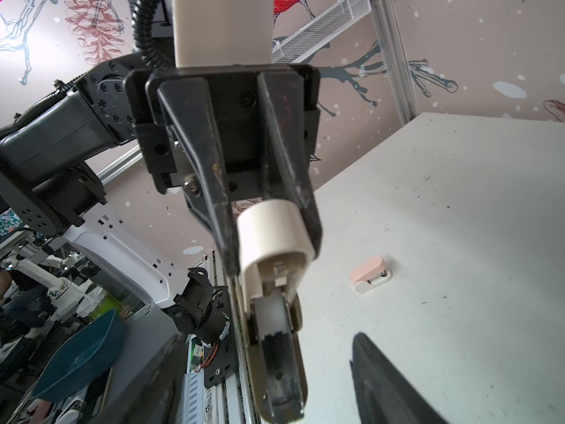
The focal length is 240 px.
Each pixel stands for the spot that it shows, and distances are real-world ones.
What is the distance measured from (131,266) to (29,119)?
0.733 feet

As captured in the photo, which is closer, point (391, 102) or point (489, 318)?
point (489, 318)

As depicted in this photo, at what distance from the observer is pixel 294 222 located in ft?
0.223

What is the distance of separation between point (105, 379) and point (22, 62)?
0.717 metres

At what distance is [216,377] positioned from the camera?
42.9 centimetres

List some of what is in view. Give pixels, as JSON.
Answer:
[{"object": "cream stapler", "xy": [275, 257]}]

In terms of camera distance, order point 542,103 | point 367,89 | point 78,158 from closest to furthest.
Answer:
point 78,158 → point 542,103 → point 367,89

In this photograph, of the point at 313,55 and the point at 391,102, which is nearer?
the point at 313,55

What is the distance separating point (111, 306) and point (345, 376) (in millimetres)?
743

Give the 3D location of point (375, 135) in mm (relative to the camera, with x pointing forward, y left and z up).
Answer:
(816, -310, 241)

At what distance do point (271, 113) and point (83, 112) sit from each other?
22.2 cm

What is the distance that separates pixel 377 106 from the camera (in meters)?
0.777

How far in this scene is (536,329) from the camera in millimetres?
289

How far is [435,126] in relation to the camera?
66.1 centimetres

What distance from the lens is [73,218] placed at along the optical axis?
12.56 inches

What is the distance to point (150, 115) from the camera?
0.379 ft

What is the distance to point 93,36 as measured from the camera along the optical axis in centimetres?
50.3

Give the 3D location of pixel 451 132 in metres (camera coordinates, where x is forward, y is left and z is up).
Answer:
(0.610, -0.413, 0.185)
